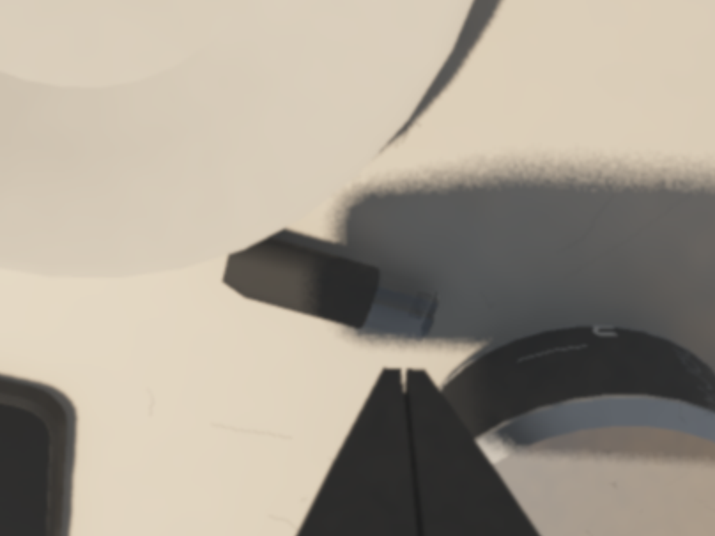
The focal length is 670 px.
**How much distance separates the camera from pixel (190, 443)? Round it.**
Its depth is about 0.19 meters.

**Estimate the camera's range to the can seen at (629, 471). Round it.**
Roughly 0.14 meters.

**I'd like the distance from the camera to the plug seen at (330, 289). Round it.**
Roughly 0.15 meters from the viewpoint.

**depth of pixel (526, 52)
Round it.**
Close to 0.14 meters.

